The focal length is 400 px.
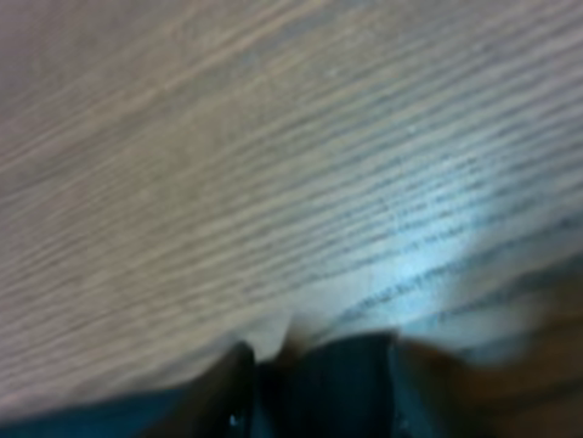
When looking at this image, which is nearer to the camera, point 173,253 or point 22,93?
point 173,253

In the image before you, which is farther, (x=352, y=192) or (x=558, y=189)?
(x=352, y=192)

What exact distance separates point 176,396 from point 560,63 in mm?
143

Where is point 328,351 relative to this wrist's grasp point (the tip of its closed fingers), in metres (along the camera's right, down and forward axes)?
(0.004, 0.001, 0.011)

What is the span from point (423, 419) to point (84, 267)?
5.37 inches

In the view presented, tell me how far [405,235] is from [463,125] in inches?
1.27

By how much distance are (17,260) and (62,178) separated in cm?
4.0

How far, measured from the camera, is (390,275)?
0.102 metres

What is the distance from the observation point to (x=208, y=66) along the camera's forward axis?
142 millimetres

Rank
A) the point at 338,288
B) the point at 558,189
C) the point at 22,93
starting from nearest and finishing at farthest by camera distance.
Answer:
the point at 558,189, the point at 338,288, the point at 22,93

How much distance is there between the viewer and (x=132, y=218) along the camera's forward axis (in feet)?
0.481

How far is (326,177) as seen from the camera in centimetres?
11.5

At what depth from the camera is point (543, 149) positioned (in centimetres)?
9.1

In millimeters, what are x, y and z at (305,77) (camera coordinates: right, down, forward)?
(5, -45, 124)

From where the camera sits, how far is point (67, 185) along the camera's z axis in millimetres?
165

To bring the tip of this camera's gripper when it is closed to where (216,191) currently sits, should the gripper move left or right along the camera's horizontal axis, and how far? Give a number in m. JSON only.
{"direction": "left", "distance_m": 0.030}

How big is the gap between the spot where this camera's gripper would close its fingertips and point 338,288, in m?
0.021

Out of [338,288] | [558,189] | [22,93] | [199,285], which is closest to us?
[558,189]

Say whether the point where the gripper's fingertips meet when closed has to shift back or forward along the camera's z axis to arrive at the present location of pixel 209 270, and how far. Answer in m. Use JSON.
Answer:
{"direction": "forward", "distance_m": 0.033}

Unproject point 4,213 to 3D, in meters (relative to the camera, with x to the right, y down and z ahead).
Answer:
(-0.126, -0.002, 0.181)

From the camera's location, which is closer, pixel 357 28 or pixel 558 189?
pixel 558 189

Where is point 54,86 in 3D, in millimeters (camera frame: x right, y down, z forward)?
(-105, -59, 181)

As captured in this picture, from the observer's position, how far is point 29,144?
18.1cm

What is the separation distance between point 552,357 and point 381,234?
4.8 centimetres

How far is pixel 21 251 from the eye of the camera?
17.1cm

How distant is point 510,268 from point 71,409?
0.498ft

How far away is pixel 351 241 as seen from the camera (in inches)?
4.27
